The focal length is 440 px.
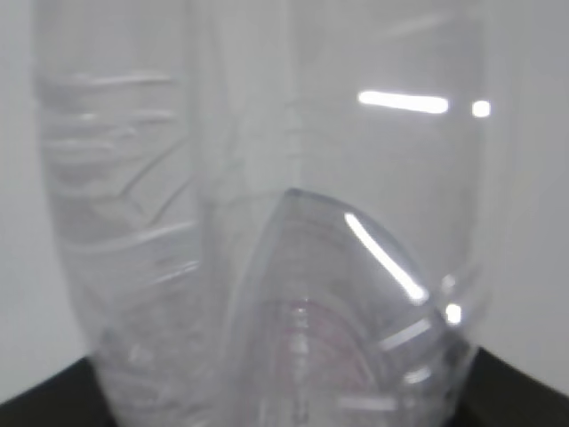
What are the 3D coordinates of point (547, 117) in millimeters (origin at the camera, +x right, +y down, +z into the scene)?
(178, -54, 300)

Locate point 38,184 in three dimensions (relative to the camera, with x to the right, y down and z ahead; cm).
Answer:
(-19.9, -1.0, 35.4)

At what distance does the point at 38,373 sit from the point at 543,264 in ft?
1.293

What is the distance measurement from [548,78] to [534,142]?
1.77 inches

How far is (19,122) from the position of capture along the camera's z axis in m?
0.329

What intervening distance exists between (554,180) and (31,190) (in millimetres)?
384

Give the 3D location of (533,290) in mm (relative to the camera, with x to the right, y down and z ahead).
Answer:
(167, 63, 296)

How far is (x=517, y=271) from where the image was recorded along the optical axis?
0.301 meters

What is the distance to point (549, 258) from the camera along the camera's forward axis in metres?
0.295

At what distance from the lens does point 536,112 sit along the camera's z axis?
0.303 m

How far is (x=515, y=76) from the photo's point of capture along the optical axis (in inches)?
12.21

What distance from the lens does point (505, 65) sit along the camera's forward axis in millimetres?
313

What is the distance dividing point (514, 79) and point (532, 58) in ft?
0.059

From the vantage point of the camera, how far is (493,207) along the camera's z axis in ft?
1.015

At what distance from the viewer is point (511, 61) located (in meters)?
0.312

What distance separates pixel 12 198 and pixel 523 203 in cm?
36.6

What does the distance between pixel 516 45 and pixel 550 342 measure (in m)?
0.205

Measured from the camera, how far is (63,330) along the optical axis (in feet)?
1.282
